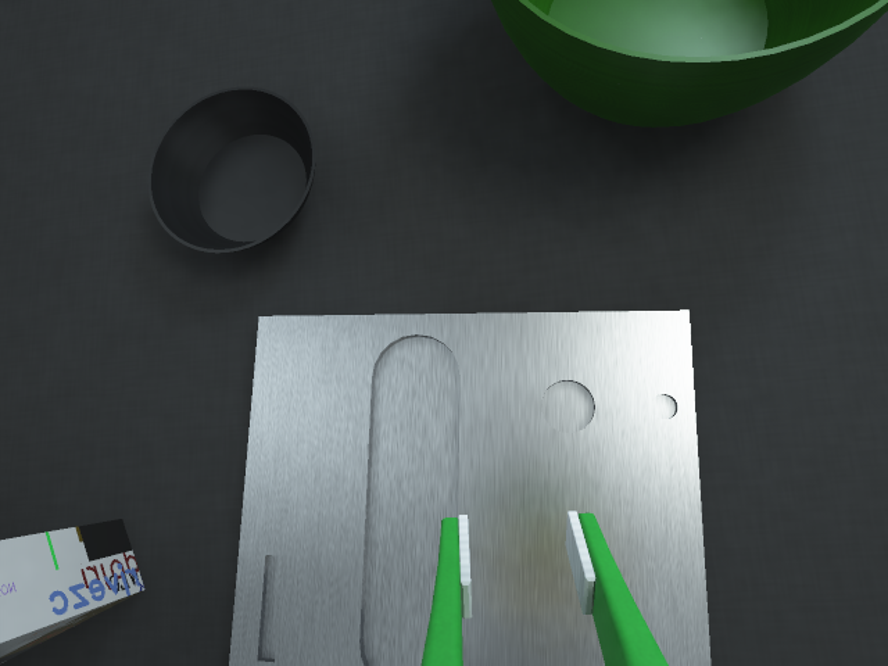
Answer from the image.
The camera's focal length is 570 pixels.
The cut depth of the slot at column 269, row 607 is 0.4 cm.
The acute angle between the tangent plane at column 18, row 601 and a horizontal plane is 90 degrees.
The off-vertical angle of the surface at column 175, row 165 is 29 degrees.
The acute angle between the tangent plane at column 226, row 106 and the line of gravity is 27 degrees.
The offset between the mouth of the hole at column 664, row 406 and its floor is 0.4 cm.
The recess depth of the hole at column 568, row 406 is 0.5 cm.
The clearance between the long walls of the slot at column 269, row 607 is 0.9 cm.
